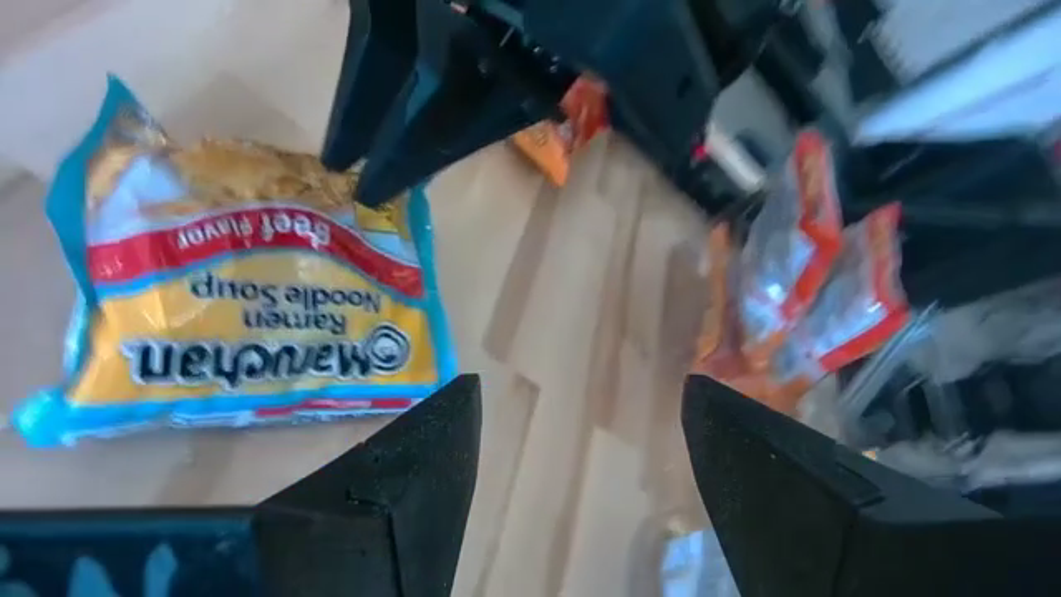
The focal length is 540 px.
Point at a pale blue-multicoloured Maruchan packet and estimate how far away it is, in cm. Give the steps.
Pixel: (249, 307)
Endpoints: (67, 263), (431, 228)
Size in the image = √((431 − 67)² + (263 − 228)²) = 366 px
True size ≈ 13.4 cm
Depth = focal length × true size ÷ size in the image = 540 × 13.4 ÷ 366 = 19.8 cm
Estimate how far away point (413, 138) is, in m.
0.180
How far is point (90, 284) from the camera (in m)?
0.163
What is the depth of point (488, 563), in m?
0.245
